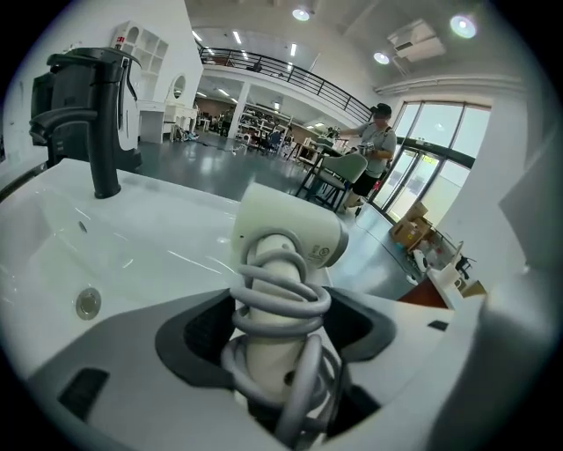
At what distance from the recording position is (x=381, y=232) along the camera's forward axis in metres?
2.204

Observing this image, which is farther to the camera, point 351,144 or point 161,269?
point 351,144

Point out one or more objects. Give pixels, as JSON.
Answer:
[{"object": "glossy white sink counter", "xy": [167, 233]}]

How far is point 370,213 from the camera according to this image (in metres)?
2.999

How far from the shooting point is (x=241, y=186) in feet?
4.606

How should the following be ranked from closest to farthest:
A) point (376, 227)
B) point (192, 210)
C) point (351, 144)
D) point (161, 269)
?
1. point (161, 269)
2. point (192, 210)
3. point (376, 227)
4. point (351, 144)

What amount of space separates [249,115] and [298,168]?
288.8cm

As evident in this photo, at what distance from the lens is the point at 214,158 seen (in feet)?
5.990

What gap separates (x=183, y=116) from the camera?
2022 mm

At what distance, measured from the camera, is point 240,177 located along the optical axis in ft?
5.229

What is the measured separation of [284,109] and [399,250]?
22.143ft

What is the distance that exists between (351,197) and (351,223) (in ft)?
1.377

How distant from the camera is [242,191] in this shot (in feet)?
4.318

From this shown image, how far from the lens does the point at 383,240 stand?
1.923 metres

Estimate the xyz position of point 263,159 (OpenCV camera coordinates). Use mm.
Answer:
(-401, -1508, 2905)

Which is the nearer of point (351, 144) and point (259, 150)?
point (259, 150)

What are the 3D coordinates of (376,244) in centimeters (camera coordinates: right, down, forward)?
(137.6, 28.7, 164.3)

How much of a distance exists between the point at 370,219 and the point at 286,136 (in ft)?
14.997
